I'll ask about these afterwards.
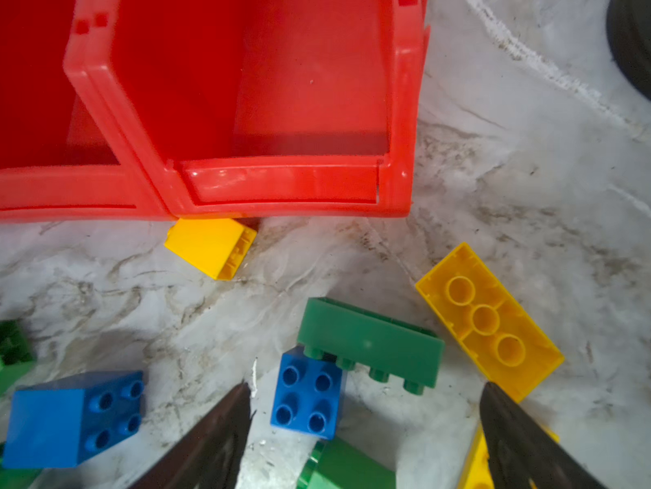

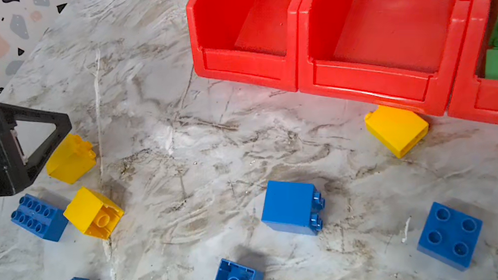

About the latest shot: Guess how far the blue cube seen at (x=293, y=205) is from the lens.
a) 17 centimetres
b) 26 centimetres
b)
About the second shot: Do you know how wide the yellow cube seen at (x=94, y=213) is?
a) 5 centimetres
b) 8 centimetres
a)
